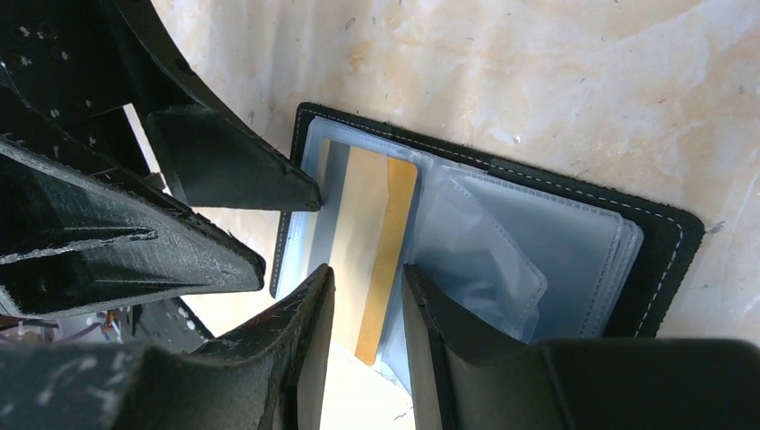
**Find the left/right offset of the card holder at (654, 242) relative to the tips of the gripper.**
Right 3.0 in.

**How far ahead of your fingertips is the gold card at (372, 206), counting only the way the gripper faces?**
0.9 in.

